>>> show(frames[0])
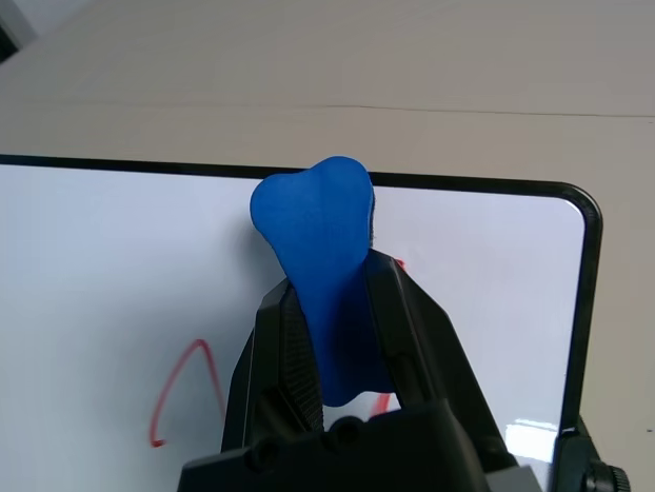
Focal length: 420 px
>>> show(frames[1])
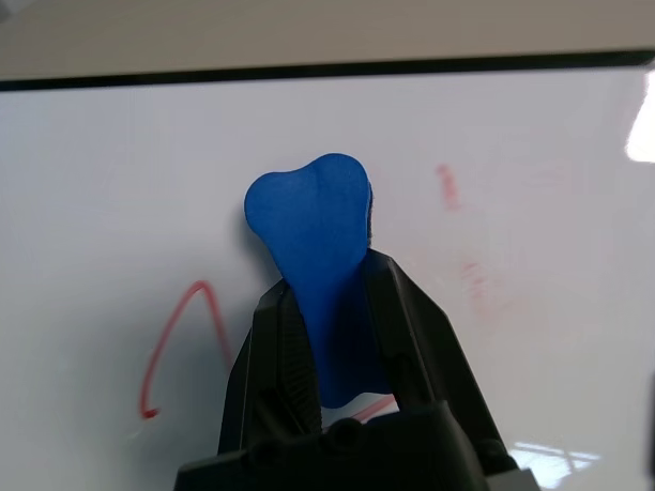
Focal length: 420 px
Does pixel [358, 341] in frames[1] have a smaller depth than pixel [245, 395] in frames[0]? no
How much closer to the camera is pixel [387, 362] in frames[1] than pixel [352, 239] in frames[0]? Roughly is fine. 4 cm
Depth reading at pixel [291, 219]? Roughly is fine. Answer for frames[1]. 12 cm
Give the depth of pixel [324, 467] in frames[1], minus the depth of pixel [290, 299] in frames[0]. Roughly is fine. -6 cm
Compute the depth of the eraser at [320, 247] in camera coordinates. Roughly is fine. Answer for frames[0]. 12 cm
